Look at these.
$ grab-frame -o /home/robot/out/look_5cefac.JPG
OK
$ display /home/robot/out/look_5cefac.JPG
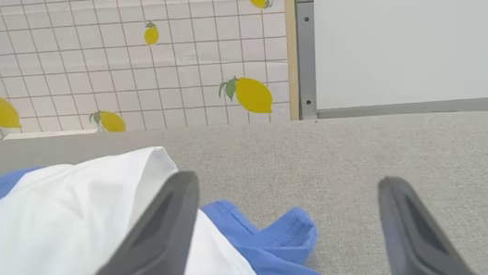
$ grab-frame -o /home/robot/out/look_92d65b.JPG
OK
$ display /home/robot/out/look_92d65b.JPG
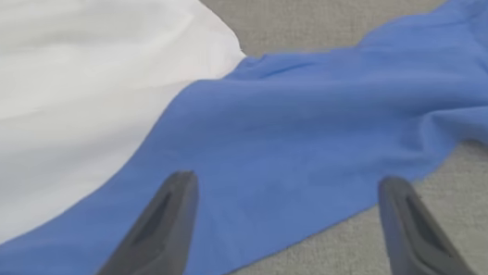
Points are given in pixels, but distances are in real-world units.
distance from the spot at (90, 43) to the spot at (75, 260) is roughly 0.136 m
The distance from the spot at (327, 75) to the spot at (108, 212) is 0.125 m.
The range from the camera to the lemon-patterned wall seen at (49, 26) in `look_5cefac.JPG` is 0.985 m.
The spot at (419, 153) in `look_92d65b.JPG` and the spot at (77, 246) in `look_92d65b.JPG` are 0.159 m apart.
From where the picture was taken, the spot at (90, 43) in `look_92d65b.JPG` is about 0.276 m away.
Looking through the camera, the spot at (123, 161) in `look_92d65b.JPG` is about 0.224 m away.
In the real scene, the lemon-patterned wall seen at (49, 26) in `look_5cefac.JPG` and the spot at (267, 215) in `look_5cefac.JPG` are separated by 0.813 m, point to point.
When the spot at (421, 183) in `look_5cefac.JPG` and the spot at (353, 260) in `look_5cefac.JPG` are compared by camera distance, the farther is the spot at (421, 183) in `look_5cefac.JPG`.
